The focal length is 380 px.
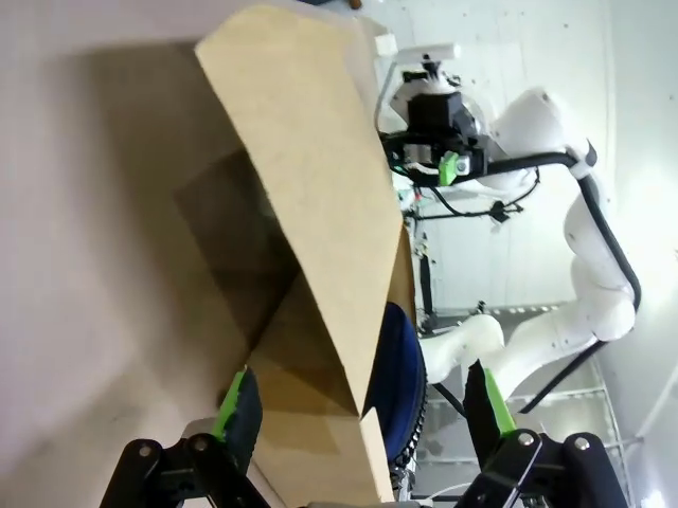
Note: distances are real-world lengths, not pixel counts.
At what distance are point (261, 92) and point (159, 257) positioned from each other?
95mm

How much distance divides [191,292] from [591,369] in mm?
3809

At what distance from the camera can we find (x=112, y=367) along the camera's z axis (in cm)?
13.9

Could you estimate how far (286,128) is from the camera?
0.15m

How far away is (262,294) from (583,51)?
320.3 cm

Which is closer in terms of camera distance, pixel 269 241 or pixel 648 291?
pixel 269 241

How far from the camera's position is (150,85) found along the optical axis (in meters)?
0.17

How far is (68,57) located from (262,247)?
0.19 metres

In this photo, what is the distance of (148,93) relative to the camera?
0.541ft

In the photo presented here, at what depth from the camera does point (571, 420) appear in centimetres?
270.5

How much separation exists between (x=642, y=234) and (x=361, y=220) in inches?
120.16

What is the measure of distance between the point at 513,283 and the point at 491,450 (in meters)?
3.84

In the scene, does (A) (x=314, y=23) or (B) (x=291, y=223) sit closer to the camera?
(B) (x=291, y=223)

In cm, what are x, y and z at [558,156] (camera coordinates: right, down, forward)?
(30.2, -14.3, 45.5)

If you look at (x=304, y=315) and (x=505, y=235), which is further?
(x=505, y=235)

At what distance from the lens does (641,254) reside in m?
2.29

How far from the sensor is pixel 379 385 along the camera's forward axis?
12.31 inches

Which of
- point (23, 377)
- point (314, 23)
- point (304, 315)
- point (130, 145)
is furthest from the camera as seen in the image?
point (304, 315)

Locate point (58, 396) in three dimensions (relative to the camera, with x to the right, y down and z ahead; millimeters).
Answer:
(-105, 51, 110)

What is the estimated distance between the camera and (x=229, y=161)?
240 millimetres

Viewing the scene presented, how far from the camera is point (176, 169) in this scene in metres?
0.19

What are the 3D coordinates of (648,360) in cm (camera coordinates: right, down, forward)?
(237.7, 77.2, 218.4)

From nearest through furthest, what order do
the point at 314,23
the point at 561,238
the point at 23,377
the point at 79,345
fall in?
1. the point at 23,377
2. the point at 79,345
3. the point at 314,23
4. the point at 561,238
